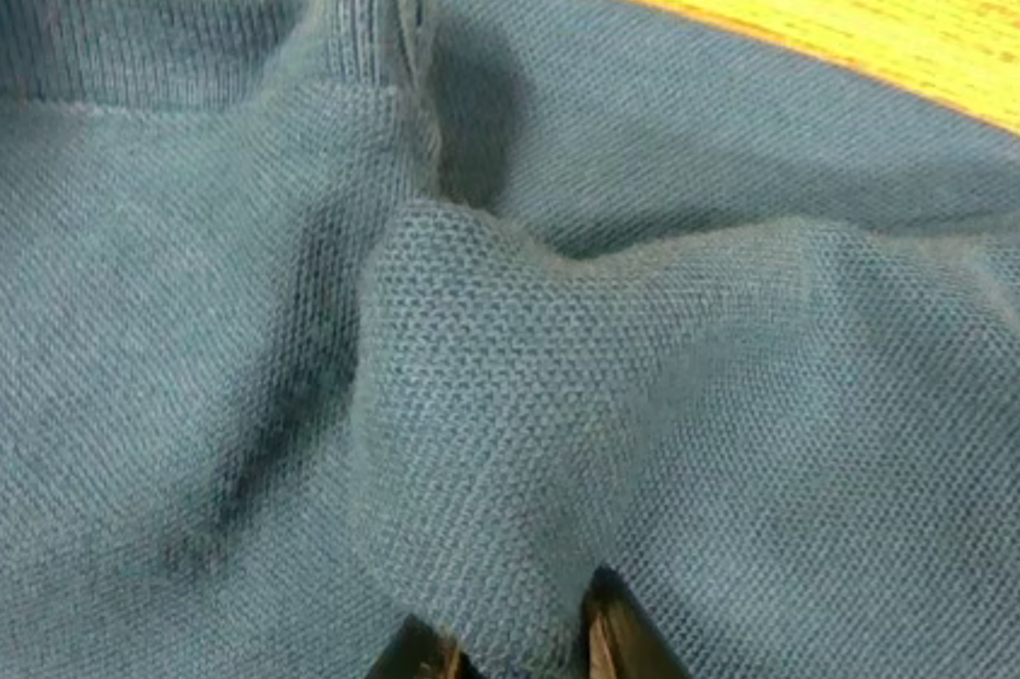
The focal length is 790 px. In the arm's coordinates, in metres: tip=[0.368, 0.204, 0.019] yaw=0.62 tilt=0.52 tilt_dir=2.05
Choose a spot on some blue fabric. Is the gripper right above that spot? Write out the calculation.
Blue fabric: pixel (320, 424)
Going straight down, the gripper lands at: (539, 602)
Error right in the image ≈ -0.030 m
Error up in the image ≈ 0.020 m
Image right, in the arm's axes = (cos(yaw), sin(yaw)) = (cos(0.62), sin(0.62)) = (0.814, 0.581)
Image up, in the arm's axes = (-sin(yaw), cos(yaw)) = (-0.581, 0.814)
Move = error right × image right + error up × image up = -0.030 × (0.814, 0.581) + 0.020 × (-0.581, 0.814) = (-0.036, -0.001) m
Target = tip + move = (0.368, 0.204) + (-0.036, -0.001) = (0.332, 0.203) m
Distance to move = √((-0.036)² + (-0.001)²) = 0.036 m
Lined up (within 0.02 m)? 0.036 ≥ 0.02, so no
